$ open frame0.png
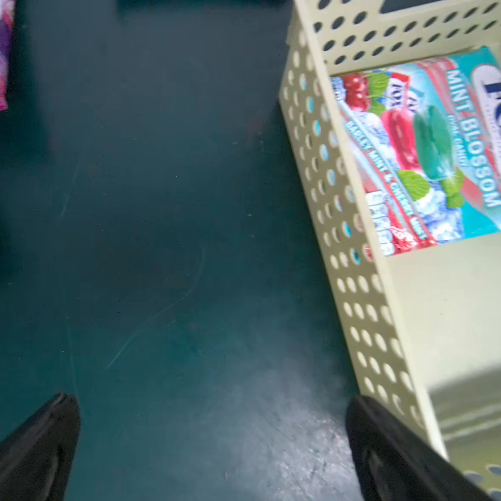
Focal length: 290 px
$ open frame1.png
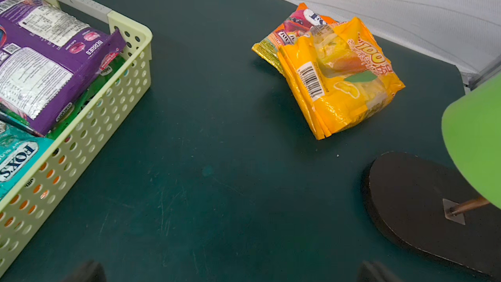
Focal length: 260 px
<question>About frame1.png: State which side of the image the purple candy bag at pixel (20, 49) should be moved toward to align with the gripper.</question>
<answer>Right</answer>
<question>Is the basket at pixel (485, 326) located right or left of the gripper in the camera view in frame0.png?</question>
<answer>Right</answer>
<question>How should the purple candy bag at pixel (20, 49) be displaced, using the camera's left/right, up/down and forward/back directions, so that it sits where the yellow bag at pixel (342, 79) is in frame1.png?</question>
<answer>Right: 39.0 centimeters / down: 1.9 centimeters / forward: 7.2 centimeters</answer>
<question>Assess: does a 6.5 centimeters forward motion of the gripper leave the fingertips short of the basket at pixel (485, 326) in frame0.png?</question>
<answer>Yes</answer>
